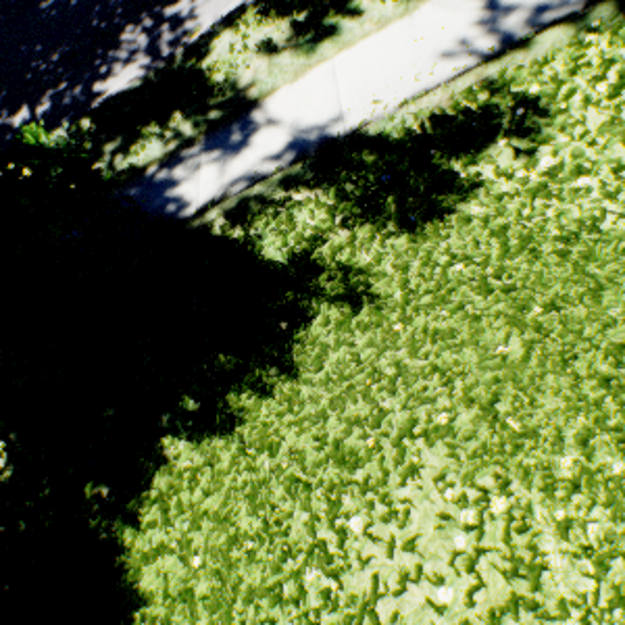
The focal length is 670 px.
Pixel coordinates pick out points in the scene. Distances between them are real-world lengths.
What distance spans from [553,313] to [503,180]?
1257 millimetres

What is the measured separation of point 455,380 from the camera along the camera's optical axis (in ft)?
13.8

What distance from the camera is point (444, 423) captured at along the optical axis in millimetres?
4059

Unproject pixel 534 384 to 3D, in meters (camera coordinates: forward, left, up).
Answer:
(3.92, -1.25, -0.39)

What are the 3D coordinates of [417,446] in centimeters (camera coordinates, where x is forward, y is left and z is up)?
(410, -62, -79)

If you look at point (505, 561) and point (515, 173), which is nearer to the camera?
point (505, 561)

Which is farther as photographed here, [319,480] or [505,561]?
[319,480]

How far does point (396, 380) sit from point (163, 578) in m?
2.05

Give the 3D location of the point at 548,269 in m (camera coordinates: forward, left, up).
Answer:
(4.22, -1.45, 0.28)

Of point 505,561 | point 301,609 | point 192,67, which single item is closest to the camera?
point 505,561

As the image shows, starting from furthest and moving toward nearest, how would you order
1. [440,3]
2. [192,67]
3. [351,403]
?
[192,67] → [440,3] → [351,403]

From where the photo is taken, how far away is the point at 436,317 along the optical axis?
14.8 feet

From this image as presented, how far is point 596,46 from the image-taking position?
5.00 m

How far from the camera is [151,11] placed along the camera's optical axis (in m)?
10.1

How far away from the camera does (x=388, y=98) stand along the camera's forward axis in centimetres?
598

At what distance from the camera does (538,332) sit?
13.4 ft

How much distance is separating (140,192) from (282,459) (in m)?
4.26

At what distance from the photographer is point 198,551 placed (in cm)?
454

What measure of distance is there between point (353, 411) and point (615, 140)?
249 cm

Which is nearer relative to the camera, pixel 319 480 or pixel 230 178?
pixel 319 480

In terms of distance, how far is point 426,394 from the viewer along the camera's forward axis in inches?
167

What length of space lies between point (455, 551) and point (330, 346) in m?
1.74

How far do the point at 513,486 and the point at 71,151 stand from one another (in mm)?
4739
